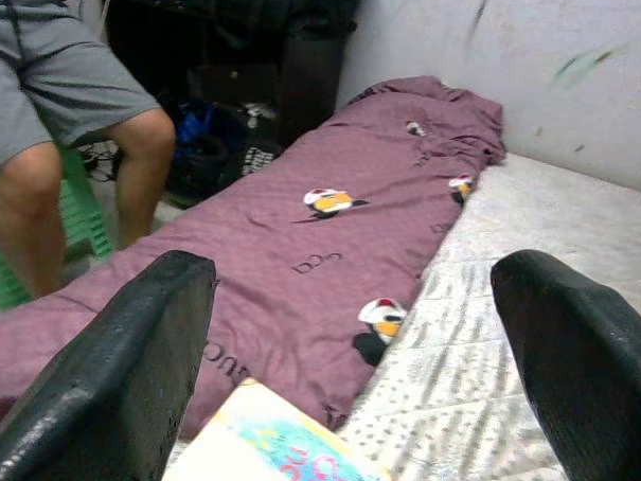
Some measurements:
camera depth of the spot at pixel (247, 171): 130.1 centimeters
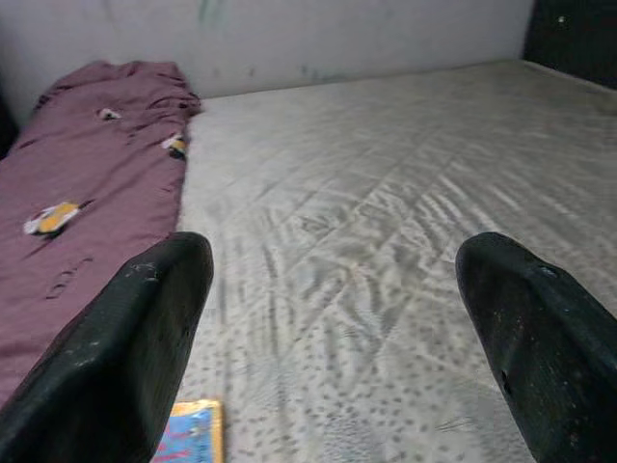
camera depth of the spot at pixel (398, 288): 55.8 centimeters
